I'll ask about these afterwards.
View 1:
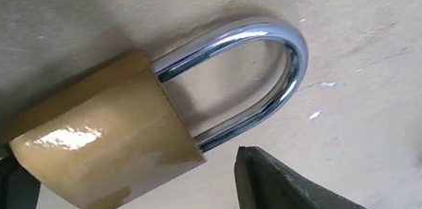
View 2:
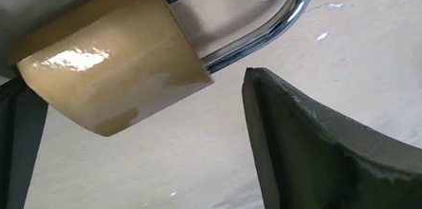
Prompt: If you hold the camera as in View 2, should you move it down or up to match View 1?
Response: up

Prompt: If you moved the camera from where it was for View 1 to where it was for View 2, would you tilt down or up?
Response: down

